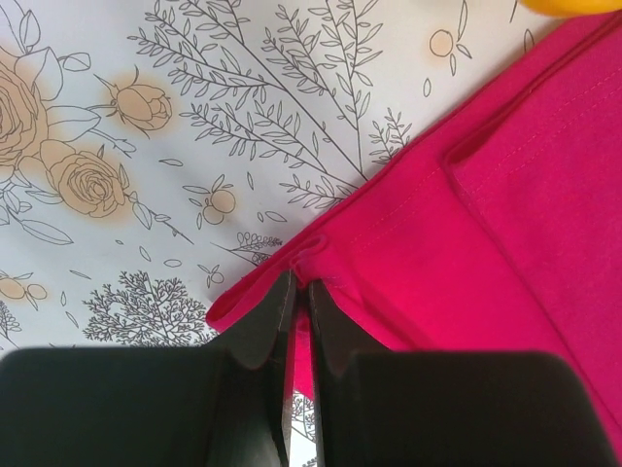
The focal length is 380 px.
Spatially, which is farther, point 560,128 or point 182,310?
point 182,310

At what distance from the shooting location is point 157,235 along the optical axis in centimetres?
15.9

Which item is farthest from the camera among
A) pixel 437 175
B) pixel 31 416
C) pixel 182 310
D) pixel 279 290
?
pixel 182 310

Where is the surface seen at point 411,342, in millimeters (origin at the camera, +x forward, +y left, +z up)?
(166, -47, -46)

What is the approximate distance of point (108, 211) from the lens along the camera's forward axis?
0.502ft

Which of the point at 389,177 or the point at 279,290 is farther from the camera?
the point at 389,177

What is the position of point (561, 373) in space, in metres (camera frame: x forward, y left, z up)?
(0.032, -0.022, -0.012)

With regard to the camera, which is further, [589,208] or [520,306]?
[520,306]

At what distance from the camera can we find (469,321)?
15.8 centimetres

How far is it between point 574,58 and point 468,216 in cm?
6.2

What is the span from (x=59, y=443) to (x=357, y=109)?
0.131 m

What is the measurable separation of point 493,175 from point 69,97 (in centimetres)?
15.1

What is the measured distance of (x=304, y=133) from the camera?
0.464 feet

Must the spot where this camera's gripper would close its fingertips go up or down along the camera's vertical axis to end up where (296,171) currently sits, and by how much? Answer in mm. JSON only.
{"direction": "up", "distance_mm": 43}

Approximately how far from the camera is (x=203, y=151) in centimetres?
14.3

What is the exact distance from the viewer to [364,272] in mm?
159

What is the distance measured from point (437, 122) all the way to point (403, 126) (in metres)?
0.013

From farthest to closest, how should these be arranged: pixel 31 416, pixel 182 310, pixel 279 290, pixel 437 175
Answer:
pixel 182 310 → pixel 437 175 → pixel 279 290 → pixel 31 416

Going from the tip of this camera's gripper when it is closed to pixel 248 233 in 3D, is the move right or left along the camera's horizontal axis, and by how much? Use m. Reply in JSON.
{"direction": "left", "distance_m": 0.022}

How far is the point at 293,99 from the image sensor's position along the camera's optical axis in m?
0.136

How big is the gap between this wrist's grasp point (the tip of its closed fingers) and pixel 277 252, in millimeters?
20

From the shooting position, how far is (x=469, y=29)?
5.00 inches

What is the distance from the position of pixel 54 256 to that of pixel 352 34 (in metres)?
0.148

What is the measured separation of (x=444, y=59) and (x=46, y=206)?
0.529ft

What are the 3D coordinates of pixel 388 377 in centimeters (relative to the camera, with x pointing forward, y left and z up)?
(3.5, -0.8, -1.3)

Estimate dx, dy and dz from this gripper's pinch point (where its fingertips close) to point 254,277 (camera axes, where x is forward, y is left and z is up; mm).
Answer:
(17, 20, 0)

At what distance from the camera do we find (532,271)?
0.471ft
